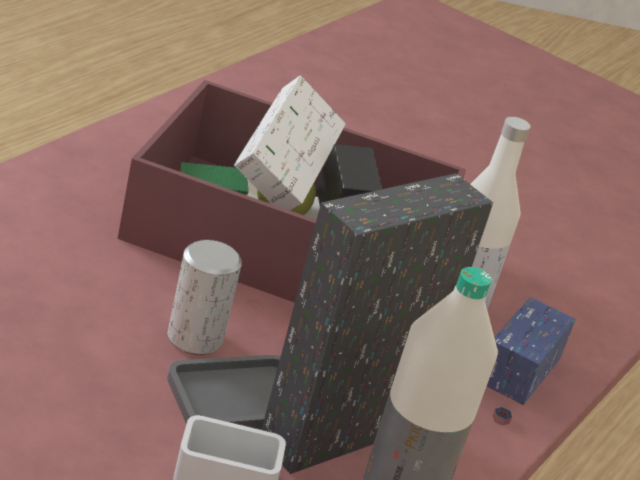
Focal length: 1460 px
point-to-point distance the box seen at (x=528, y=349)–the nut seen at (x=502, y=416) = 0.1 m
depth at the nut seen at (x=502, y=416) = 1.7 m
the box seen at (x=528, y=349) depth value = 1.7 m
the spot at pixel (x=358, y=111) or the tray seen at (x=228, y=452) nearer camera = the tray seen at (x=228, y=452)
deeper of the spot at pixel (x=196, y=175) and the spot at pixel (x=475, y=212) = the spot at pixel (x=196, y=175)
